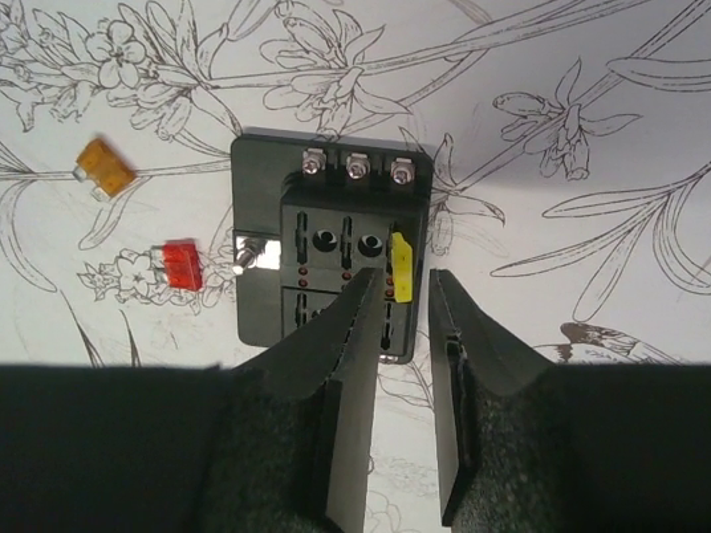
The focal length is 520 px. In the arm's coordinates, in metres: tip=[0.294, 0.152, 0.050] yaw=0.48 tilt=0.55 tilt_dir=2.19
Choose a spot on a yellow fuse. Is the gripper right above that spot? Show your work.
Yellow fuse: pixel (401, 251)
Where the gripper would land: (400, 251)
Offset right in the picture ≈ 0.000 m
Offset up in the picture ≈ 0.001 m
Picture right, in the arm's axes = (cos(yaw), sin(yaw)) = (cos(0.48), sin(0.48)) = (0.887, 0.462)
Picture up, in the arm's axes = (-sin(yaw), cos(yaw)) = (-0.462, 0.887)
Move = offset right × picture right + offset up × picture up = 0.000 × (0.887, 0.462) + 0.001 × (-0.462, 0.887) = (0.000, 0.001) m
New position = tip + move = (0.294, 0.152) + (0.000, 0.001) = (0.294, 0.153) m
Distance to move = √(0.000² + 0.001²) = 0.001 m
Lined up (within 0.02 m)? 0.001 < 0.02, so yes
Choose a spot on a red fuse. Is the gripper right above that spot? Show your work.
Red fuse: pixel (177, 268)
Where the gripper would land: (400, 251)
Offset right in the picture ≈ -0.090 m
Offset up in the picture ≈ -0.019 m
Picture right, in the arm's axes = (cos(yaw), sin(yaw)) = (cos(0.48), sin(0.48)) = (0.887, 0.462)
Picture up, in the arm's axes = (-sin(yaw), cos(yaw)) = (-0.462, 0.887)
Move = offset right × picture right + offset up × picture up = -0.090 × (0.887, 0.462) + (-0.019) × (-0.462, 0.887) = (-0.071, -0.058) m
New position = tip + move = (0.294, 0.152) + (-0.071, -0.058) = (0.223, 0.094) m
Distance to move = √((-0.071)² + (-0.058)²) = 0.092 m
Lined up (within 0.02 m)? 0.092 ≥ 0.02, so no
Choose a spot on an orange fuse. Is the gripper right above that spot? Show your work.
Orange fuse: pixel (100, 165)
Where the gripper would land: (400, 251)
Offset right in the picture ≈ -0.112 m
Offset up in the picture ≈ 0.022 m
Picture right, in the arm's axes = (cos(yaw), sin(yaw)) = (cos(0.48), sin(0.48)) = (0.887, 0.462)
Picture up, in the arm's axes = (-sin(yaw), cos(yaw)) = (-0.462, 0.887)
Move = offset right × picture right + offset up × picture up = -0.112 × (0.887, 0.462) + 0.022 × (-0.462, 0.887) = (-0.110, -0.032) m
New position = tip + move = (0.294, 0.152) + (-0.110, -0.032) = (0.184, 0.120) m
Distance to move = √((-0.110)² + (-0.032)²) = 0.115 m
Lined up (within 0.02 m)? 0.115 ≥ 0.02, so no
